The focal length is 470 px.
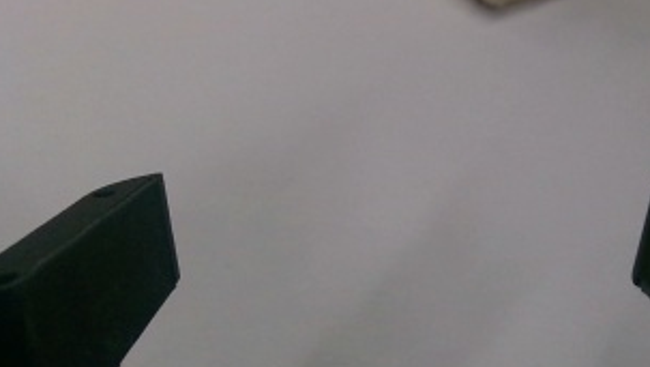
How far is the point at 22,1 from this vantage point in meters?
0.29

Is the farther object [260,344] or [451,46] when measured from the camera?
[451,46]

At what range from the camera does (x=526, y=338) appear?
0.507 feet

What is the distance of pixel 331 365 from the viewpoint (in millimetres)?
157

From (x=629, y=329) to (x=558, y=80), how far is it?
0.12 meters

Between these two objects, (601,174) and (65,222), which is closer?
(65,222)

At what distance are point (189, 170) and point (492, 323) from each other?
13.9 centimetres

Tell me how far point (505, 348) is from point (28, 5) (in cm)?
30.7

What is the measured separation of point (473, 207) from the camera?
186mm

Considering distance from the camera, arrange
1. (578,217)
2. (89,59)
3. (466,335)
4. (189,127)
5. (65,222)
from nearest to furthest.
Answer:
(65,222), (466,335), (578,217), (189,127), (89,59)

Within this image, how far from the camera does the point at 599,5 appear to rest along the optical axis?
245mm

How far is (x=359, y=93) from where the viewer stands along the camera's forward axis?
226 millimetres

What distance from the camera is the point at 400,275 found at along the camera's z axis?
0.17 metres

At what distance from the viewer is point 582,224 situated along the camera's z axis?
17.6 centimetres

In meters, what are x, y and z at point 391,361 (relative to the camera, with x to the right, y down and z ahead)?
(0.023, 0.061, 0.155)

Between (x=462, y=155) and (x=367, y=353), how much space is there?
9.4cm

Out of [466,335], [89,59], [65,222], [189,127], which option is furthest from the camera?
[89,59]

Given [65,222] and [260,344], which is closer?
[65,222]

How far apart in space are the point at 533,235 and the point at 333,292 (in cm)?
8.2

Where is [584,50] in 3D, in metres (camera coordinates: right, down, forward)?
(0.132, -0.068, 0.227)

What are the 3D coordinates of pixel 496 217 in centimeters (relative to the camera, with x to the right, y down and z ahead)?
(7.0, 1.4, 18.2)

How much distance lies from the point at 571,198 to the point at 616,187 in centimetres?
2.1

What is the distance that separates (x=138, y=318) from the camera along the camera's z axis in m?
0.07
